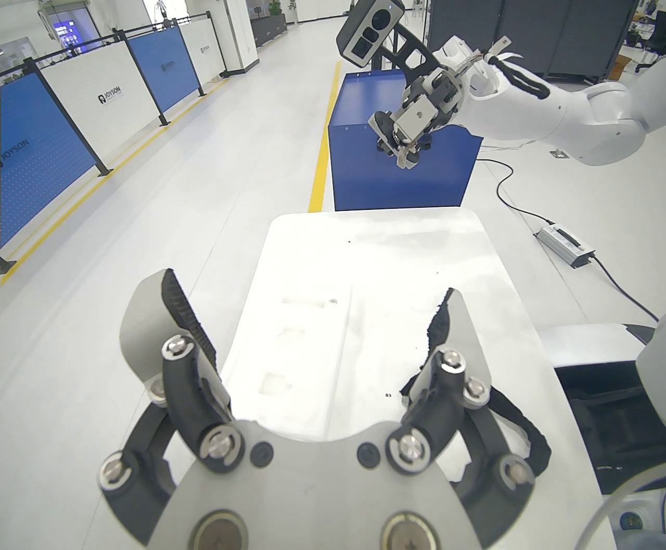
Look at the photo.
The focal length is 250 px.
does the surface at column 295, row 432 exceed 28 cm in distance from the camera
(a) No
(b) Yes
b
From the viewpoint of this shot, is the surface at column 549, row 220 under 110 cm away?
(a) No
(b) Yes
a
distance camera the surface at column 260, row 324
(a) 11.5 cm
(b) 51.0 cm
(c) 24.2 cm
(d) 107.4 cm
b
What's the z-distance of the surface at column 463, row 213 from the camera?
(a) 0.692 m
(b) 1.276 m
a
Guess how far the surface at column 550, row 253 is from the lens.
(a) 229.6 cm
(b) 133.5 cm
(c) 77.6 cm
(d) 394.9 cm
b
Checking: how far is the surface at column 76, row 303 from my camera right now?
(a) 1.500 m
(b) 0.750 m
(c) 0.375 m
a
